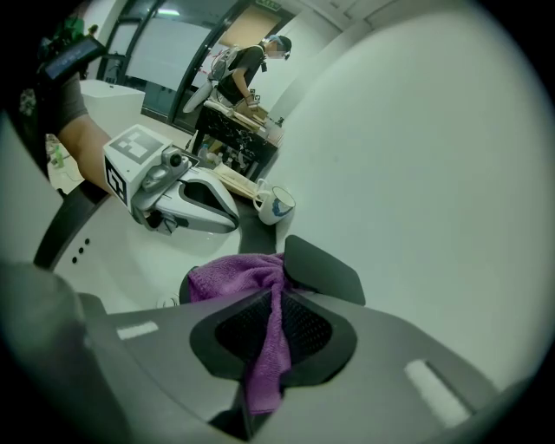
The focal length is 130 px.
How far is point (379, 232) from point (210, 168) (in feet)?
1.42

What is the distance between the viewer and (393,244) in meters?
0.13

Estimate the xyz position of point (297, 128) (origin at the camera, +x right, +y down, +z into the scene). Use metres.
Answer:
(0.113, -0.561, 0.692)

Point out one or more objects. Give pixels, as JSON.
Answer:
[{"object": "purple cloth", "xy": [231, 274]}]

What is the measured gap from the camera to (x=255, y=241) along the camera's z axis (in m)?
0.33

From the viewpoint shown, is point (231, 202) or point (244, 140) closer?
point (231, 202)

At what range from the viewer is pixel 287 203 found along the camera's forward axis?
0.33 metres

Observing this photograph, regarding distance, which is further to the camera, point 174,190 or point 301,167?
point 301,167

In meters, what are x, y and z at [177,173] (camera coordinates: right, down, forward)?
(-0.146, -0.070, 0.156)

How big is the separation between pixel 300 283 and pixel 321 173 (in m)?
0.30

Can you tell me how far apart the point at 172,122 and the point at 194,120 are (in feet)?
1.67

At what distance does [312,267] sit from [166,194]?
0.19 m

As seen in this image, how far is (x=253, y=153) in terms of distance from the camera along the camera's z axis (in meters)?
0.76

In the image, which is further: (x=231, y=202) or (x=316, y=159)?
(x=316, y=159)

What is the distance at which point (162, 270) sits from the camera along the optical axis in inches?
9.96

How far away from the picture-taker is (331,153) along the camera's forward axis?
312 mm

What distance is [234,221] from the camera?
0.17 m

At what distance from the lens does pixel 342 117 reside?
0.33 m
